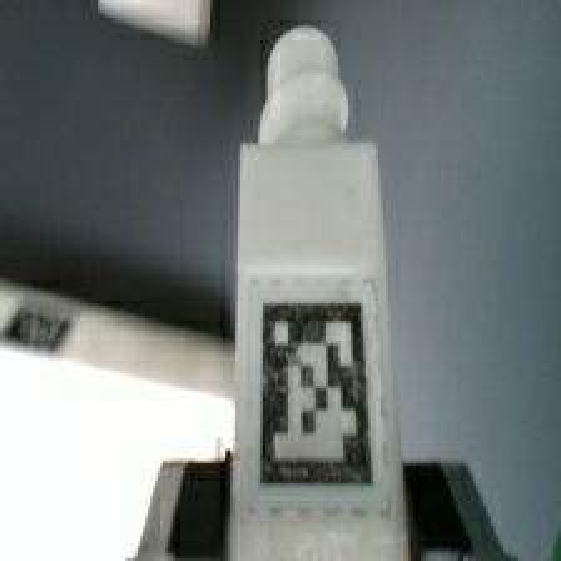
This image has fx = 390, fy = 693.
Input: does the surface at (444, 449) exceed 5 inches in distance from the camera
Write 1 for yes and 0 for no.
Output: 1
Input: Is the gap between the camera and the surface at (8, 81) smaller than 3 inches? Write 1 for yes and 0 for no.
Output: 0
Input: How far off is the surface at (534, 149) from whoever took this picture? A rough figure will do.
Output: 7 inches.
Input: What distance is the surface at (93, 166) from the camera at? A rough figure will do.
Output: 6 inches.
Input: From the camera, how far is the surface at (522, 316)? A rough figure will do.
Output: 8 inches.
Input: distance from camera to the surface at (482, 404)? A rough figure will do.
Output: 8 inches.
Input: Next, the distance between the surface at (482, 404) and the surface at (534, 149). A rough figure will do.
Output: 3 inches.
